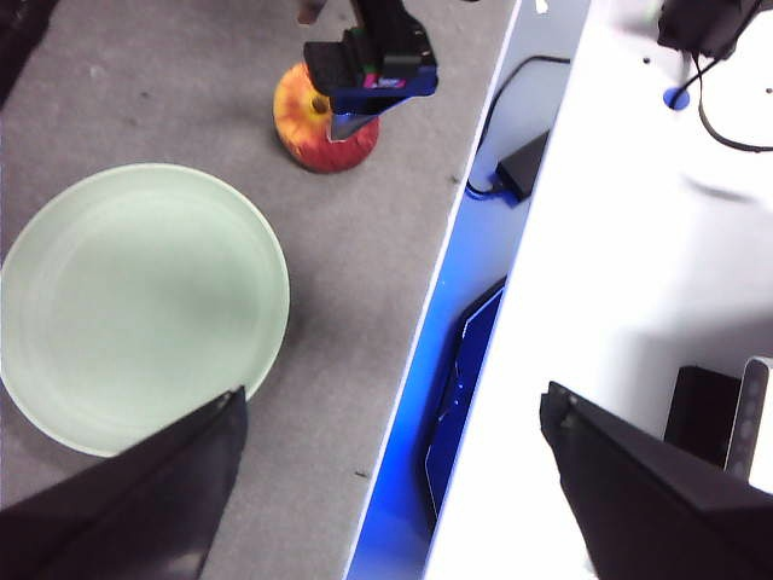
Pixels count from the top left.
Q1. Nudging the apple sideways with fingers on its right side in the camera's view: toward the gripper or away from the gripper?
A1. Away from the gripper.

Q2. After a pan to centre the green plate at [146, 286] that goes twice as far as needed, on which side of centre does the green plate at [146, 286] end up, left or right?
A2. Right.

